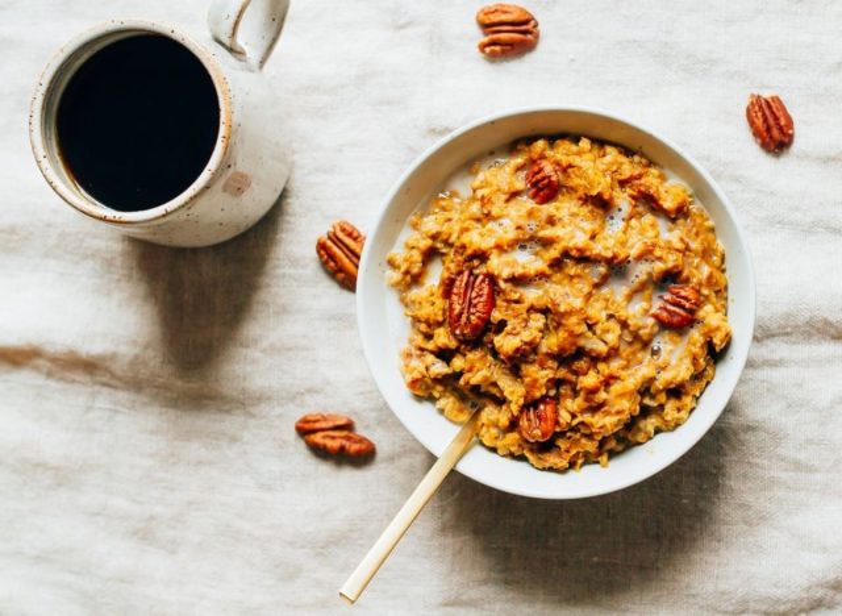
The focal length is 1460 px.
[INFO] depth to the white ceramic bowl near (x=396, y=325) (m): 0.61
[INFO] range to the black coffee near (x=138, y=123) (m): 0.59
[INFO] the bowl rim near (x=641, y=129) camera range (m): 0.58
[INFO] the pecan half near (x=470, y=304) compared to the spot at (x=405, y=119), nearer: pecan half near (x=470, y=304)
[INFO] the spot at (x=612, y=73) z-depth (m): 0.65
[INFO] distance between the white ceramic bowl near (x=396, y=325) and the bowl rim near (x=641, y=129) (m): 0.13
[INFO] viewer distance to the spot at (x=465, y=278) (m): 0.58
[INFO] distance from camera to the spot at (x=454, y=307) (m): 0.57
